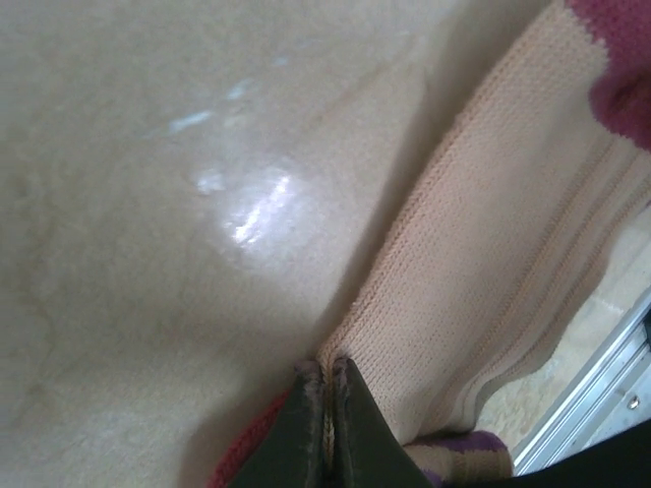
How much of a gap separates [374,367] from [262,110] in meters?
0.07

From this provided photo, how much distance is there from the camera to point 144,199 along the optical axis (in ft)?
0.20

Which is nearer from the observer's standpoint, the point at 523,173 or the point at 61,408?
the point at 61,408

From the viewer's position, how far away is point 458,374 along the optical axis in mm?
120

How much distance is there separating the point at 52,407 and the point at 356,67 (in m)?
0.08

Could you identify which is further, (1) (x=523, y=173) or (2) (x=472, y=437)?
(2) (x=472, y=437)

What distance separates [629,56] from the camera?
0.09 meters

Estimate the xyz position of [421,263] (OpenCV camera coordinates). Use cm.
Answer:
(2.4, 0.5, 9.6)

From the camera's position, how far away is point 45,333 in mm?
63

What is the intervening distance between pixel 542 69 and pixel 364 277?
6.1cm

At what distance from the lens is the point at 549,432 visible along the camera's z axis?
21.1cm

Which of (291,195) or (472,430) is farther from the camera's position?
(472,430)

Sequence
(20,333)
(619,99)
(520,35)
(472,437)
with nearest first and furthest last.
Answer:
1. (20,333)
2. (520,35)
3. (619,99)
4. (472,437)

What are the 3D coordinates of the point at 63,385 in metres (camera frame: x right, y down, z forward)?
(-0.045, 0.025, 0.068)

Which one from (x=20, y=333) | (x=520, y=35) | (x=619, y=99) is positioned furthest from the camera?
(x=619, y=99)

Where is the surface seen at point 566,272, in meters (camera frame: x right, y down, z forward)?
(0.080, 0.010, 0.129)

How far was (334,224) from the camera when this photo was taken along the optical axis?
0.08 meters

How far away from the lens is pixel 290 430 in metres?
0.06

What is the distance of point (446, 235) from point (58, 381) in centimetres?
8.5

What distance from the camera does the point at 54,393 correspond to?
0.221 feet

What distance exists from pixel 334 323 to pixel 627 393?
0.25 metres

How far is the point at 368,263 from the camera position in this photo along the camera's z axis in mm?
92

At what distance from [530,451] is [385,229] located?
189 mm
